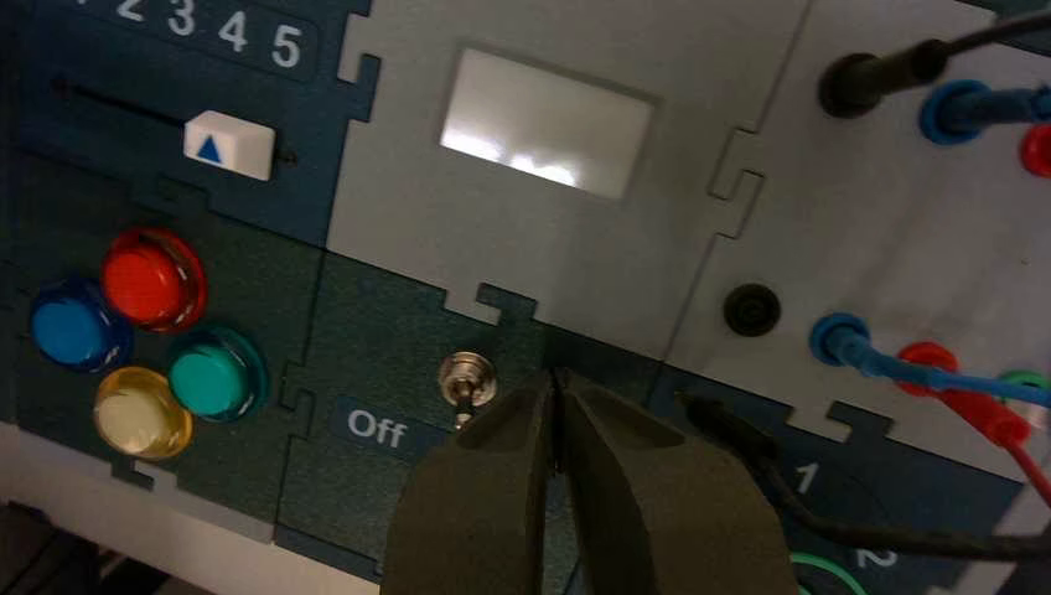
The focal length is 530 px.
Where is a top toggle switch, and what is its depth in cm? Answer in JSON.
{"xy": [466, 376], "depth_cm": 15.3}
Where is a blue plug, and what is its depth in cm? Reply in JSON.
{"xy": [866, 357], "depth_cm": 11.9}
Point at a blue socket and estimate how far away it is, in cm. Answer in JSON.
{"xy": [839, 332], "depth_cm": 13.3}
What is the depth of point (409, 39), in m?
0.14
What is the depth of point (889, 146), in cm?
12.5
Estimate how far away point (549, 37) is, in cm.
13.0
